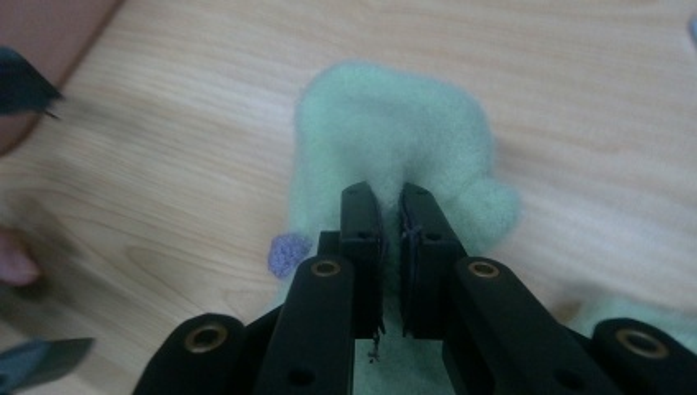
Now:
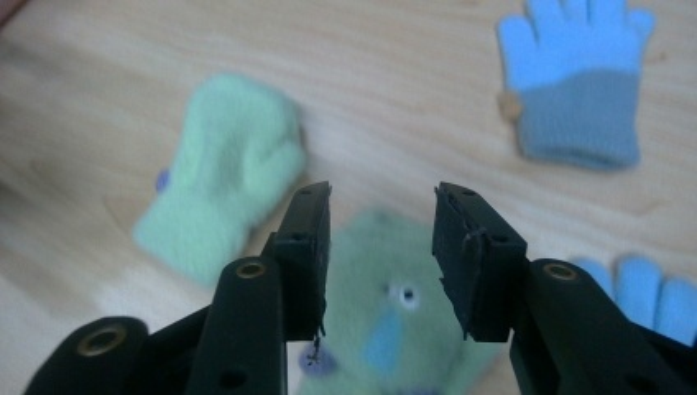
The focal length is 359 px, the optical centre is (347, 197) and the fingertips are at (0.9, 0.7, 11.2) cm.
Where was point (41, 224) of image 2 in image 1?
[150, 329]
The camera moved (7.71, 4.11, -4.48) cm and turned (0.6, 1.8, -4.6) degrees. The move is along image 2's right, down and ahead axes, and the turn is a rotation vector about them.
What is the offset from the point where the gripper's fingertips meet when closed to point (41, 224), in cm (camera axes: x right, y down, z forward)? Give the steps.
In image 1: (150, 329)
Lens distortion: small
Corrected for the turn = (150, 329) rotated by (-0.6, -1.8, 4.6) degrees = (124, 319)
Disparity in y = 319 − 224 = 95 px
Pixels from centre = 319 − 197 = 122 px
Depth = (focal length × move down − pixels from centre × move ahead) ÷ disparity = (359 × 4.11 − 122 × (-4.48)) ÷ 95 = (1475.49 − (-546.56)) ÷ 95 = 2022.05 ÷ 95 = 21.3 cm
Right of the camera ≈ -18.4 cm
Down from the camera ≈ 1.7 cm
Offset = (right, down, depth) − fingertips = (-18.4, 1.7, 21.3) − (0.9, 0.7, 11.2) = (-19.3, 1.0, 10.1) cm
Is that point where the fingertips would close? no
